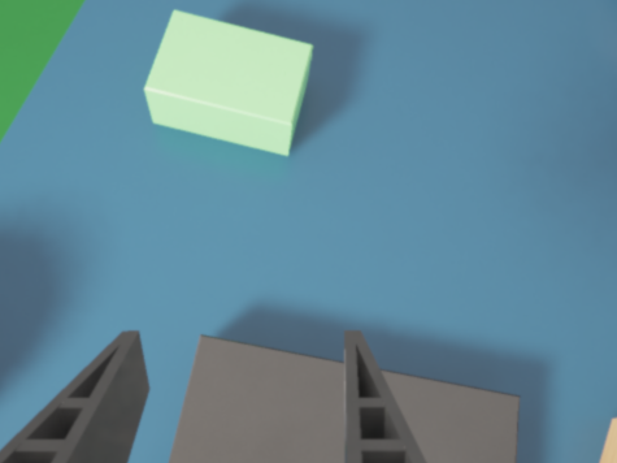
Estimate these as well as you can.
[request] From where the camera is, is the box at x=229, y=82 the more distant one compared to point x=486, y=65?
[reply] no
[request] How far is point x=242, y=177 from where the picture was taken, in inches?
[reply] 11.4 inches
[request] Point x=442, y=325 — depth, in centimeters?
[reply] 27.5 centimeters
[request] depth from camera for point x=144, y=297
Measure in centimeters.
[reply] 26.8 centimeters
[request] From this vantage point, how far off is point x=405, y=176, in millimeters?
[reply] 298 millimeters
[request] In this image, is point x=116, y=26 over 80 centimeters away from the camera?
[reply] no
